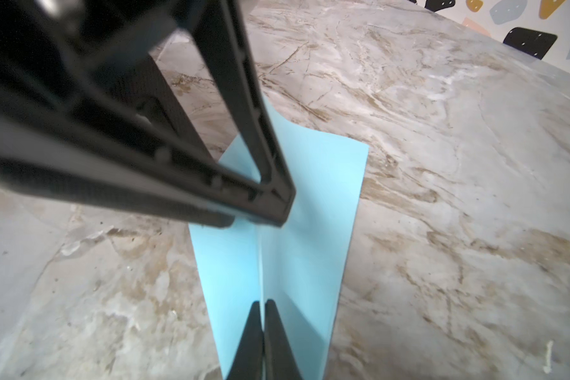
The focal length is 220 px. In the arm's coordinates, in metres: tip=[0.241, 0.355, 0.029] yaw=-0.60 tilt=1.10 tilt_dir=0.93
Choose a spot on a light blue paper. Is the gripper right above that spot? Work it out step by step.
Light blue paper: pixel (284, 264)
Going straight down, the gripper lands at: (260, 316)
Error right in the image ≈ 0.012 m
Error up in the image ≈ 0.023 m
Image right, in the arm's axes = (cos(yaw), sin(yaw)) = (cos(-0.60), sin(-0.60)) = (0.825, -0.565)
Image up, in the arm's axes = (-sin(yaw), cos(yaw)) = (0.565, 0.825)
Move = error right · image right + error up · image up = 0.012 · (0.825, -0.565) + 0.023 · (0.565, 0.825) = (0.023, 0.012) m
Target = tip + move = (0.241, 0.355) + (0.023, 0.012) = (0.264, 0.367) m
Distance to move = √(0.023² + 0.012²) = 0.026 m
Lined up (within 0.02 m)? 0.026 ≥ 0.02, so no
